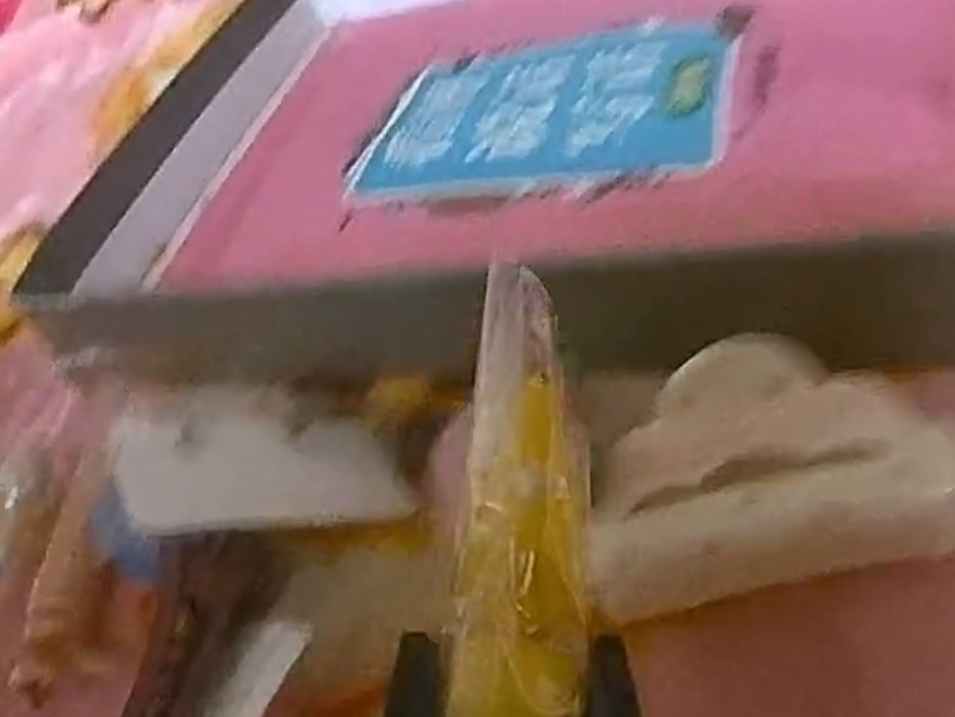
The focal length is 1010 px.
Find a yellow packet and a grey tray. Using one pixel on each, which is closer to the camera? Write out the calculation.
Yellow packet: pixel (518, 586), depth ≈ 12.3 cm
Grey tray: pixel (847, 309), depth ≈ 20.4 cm
Depths: 12.3 < 20.4
Closer to the camera: yellow packet
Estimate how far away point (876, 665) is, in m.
0.17
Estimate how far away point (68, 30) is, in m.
0.54
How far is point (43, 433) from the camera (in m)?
0.31
